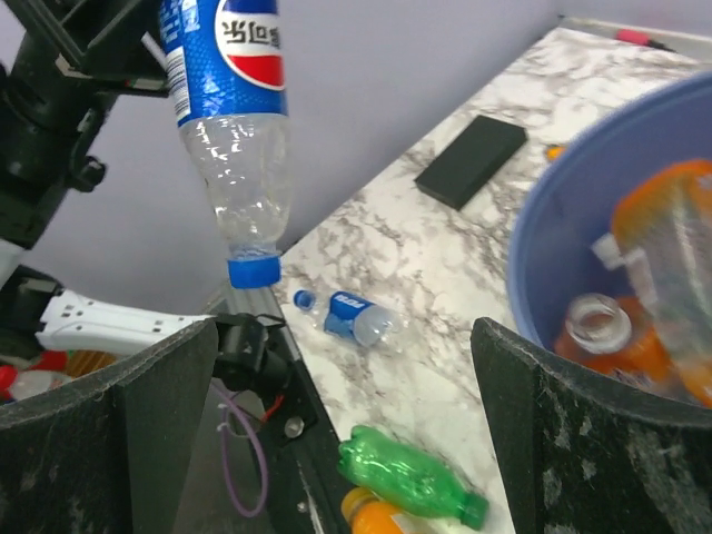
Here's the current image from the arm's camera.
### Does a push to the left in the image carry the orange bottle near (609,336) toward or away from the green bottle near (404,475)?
Toward

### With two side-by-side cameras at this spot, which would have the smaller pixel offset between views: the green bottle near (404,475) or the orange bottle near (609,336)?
The green bottle

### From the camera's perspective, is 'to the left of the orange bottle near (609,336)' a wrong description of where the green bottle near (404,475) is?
No

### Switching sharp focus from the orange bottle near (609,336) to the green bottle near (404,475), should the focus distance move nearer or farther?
Farther

